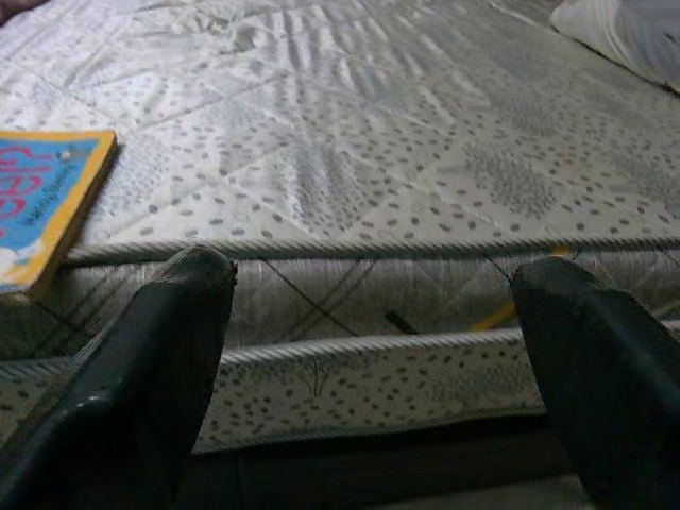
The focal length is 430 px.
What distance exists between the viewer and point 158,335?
0.062 meters

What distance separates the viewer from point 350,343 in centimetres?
29.1

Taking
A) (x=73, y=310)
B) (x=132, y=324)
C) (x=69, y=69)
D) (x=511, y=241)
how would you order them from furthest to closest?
(x=69, y=69) → (x=511, y=241) → (x=73, y=310) → (x=132, y=324)

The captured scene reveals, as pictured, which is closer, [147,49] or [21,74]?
[21,74]

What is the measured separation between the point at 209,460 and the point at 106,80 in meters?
0.381

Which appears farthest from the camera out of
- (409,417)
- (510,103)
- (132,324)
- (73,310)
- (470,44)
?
(470,44)

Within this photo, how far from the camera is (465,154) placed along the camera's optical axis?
0.391m

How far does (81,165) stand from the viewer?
30.3cm

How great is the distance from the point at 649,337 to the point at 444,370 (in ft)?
0.959

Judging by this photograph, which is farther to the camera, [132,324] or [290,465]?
[290,465]

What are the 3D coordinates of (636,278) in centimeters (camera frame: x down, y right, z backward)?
(2.2, 22.3, -32.6)

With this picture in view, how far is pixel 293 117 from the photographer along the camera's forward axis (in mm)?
407

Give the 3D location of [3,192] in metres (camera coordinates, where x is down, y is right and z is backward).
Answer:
(-0.036, -0.216, -0.273)

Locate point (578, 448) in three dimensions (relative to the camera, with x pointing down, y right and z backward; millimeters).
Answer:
(35, 41, -75)

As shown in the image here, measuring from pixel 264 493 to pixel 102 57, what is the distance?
0.502m

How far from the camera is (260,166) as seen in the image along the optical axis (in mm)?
340

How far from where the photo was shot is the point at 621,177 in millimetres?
394

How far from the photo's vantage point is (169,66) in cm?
46.9

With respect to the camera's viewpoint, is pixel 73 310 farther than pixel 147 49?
No

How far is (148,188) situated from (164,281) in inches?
10.08

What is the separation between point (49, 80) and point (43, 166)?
0.172m

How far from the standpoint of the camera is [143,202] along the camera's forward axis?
293 mm

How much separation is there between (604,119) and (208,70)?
0.454 metres
